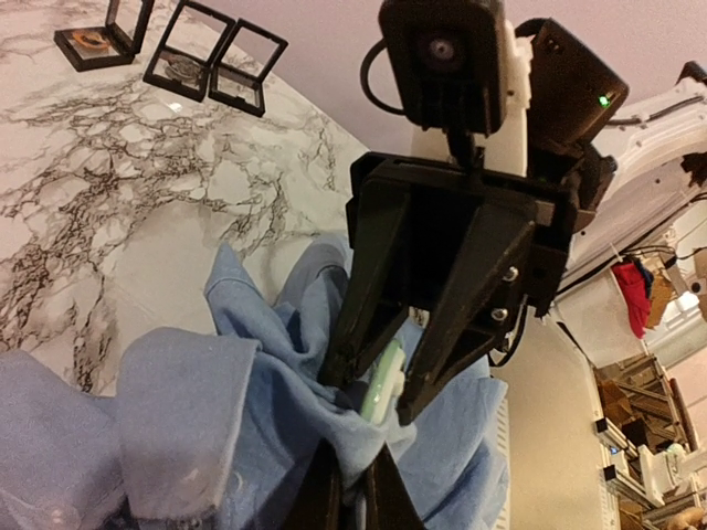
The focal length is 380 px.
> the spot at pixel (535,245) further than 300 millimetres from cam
no
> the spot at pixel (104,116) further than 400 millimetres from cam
no
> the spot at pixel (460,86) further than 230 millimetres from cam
no
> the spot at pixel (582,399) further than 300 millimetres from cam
yes
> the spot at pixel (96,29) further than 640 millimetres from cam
no
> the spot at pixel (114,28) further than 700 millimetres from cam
no
